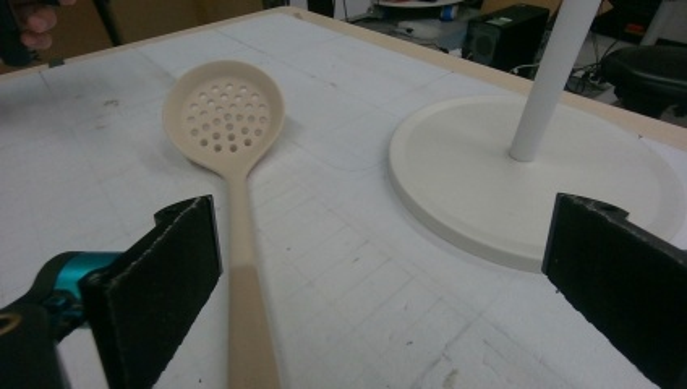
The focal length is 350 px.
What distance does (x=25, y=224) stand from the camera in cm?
25.7

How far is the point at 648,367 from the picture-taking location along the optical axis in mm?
66

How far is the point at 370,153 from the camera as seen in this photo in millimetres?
307

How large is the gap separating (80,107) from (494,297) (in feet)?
1.496

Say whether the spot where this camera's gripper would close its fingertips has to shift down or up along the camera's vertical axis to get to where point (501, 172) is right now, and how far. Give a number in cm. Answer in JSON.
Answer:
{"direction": "up", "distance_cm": 2.2}

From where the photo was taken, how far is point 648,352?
0.066 meters

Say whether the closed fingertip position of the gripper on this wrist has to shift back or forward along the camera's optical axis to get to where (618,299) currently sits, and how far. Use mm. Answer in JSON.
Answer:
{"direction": "back", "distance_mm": 41}

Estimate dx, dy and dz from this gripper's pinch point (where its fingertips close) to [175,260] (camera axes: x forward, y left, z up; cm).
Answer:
(-4.0, 4.3, -0.7)

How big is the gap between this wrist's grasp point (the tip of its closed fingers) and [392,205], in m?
0.147

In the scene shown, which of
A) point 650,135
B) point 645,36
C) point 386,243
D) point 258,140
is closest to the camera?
point 386,243

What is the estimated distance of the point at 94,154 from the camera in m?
0.322

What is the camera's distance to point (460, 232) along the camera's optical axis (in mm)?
219

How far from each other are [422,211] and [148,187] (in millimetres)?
216

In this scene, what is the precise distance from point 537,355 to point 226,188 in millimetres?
232

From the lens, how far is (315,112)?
1.190ft

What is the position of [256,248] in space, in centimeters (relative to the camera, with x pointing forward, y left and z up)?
(23.1, 5.7, -3.6)

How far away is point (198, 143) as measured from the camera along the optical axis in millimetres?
299

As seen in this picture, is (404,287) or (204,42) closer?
(404,287)

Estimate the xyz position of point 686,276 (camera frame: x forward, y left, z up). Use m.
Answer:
(0.059, -0.058, -0.014)

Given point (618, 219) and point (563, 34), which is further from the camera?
point (563, 34)

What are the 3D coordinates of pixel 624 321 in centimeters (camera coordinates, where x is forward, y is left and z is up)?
(7.0, -5.7, -2.6)

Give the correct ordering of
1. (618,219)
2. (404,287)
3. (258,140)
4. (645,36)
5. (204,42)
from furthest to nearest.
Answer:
1. (645,36)
2. (204,42)
3. (258,140)
4. (404,287)
5. (618,219)

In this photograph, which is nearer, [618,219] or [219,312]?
[618,219]

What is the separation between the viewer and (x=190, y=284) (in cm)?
7.7

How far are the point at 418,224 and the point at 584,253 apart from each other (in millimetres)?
163

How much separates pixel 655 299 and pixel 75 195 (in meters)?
0.346

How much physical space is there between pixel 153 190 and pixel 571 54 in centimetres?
31.1
